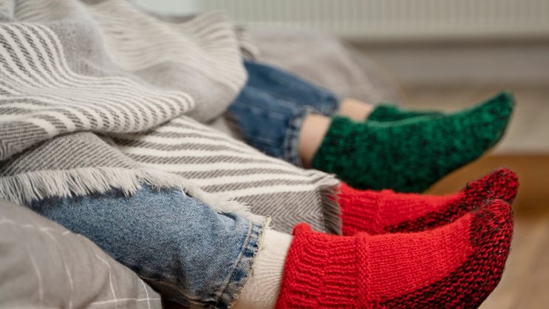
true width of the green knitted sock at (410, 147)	8.4 centimeters
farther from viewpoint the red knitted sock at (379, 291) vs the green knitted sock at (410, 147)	The green knitted sock
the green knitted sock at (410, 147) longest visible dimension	22.5 centimeters
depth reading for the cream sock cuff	118.3 centimeters
